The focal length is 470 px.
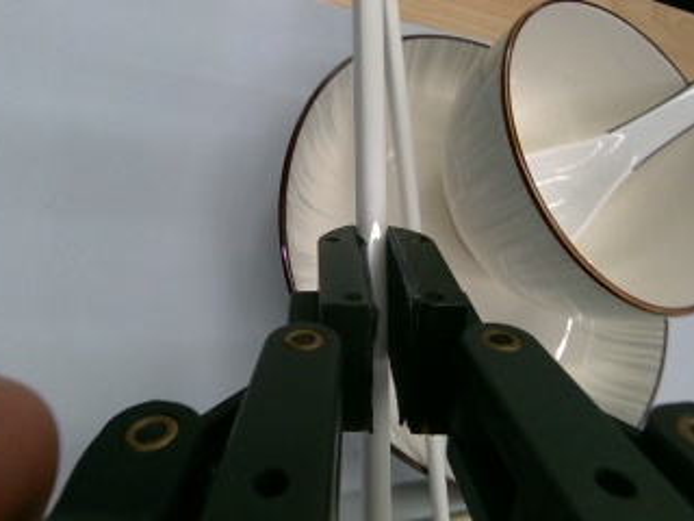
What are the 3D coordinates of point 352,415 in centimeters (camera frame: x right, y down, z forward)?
(0.1, 2.5, 7.6)

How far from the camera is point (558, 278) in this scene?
144 millimetres

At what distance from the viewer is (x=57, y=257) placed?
147 millimetres

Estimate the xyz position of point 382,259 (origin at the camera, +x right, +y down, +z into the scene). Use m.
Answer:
(0.008, 0.000, 0.104)

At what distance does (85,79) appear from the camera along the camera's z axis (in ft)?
0.543

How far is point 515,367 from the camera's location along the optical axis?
2.59 inches

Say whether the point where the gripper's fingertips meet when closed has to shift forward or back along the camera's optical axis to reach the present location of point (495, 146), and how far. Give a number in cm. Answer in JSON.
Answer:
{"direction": "forward", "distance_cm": 2.9}

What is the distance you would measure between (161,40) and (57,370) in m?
0.129

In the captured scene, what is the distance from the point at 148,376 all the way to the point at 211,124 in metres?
0.097

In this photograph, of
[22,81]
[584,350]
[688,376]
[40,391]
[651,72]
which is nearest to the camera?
[40,391]

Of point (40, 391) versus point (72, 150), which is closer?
point (40, 391)

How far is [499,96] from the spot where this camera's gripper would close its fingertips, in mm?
70

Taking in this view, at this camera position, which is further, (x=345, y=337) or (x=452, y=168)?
(x=452, y=168)

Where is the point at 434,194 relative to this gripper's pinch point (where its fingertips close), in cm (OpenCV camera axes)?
(3.3, -3.1, 9.5)

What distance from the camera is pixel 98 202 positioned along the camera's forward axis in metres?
0.157

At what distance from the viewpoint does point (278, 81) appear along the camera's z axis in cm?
19.9

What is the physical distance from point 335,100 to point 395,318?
112 millimetres

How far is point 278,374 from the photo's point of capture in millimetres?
64

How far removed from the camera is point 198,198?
0.172 m

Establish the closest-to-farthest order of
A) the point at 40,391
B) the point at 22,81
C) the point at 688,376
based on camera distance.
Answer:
the point at 40,391, the point at 22,81, the point at 688,376

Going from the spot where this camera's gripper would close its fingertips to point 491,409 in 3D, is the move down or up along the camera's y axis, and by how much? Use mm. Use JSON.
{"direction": "down", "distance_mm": 17}

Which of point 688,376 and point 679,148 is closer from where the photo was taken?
point 679,148

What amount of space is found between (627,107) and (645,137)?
1.9cm

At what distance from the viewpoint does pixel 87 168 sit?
15.8 centimetres

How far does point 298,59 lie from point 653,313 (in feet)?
0.544

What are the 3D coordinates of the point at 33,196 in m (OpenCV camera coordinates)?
(-0.103, -0.021, 0.149)

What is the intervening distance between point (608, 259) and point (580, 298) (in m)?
0.076
